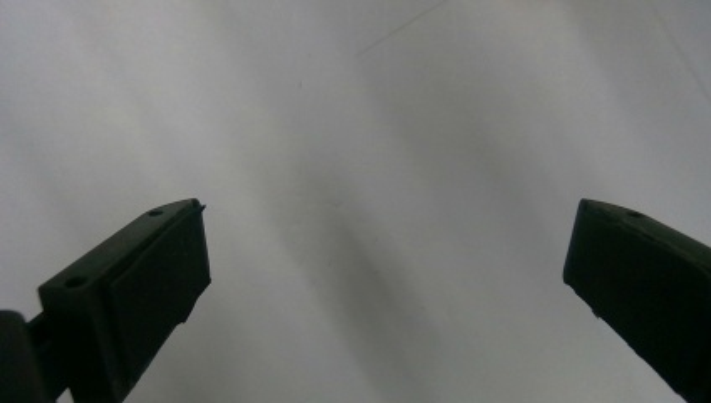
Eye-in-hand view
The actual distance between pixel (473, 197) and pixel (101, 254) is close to 15 centimetres.
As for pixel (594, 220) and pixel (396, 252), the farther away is pixel (396, 252).
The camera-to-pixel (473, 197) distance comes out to 17 centimetres.
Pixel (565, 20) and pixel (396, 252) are 14 centimetres apart.
